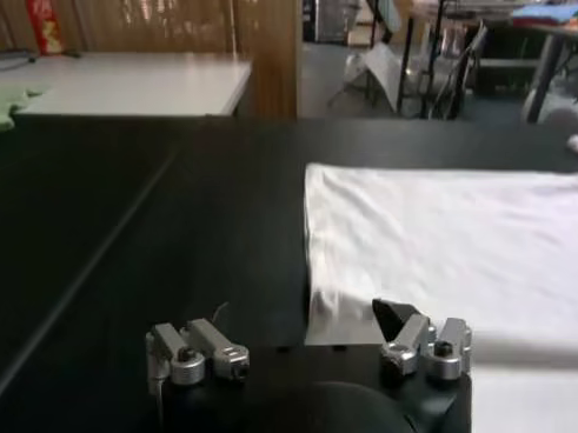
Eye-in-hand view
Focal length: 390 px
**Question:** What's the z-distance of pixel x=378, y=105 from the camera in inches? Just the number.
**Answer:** 131.2

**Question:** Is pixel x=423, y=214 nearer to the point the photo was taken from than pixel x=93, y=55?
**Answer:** Yes.

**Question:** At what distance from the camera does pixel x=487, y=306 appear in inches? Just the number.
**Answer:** 11.1

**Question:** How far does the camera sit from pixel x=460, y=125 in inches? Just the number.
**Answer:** 23.1

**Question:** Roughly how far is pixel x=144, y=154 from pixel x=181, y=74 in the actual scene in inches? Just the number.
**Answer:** 18.9

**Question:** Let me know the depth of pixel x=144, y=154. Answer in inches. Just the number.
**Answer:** 19.8

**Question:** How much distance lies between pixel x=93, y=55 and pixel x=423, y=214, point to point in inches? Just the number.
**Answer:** 42.3

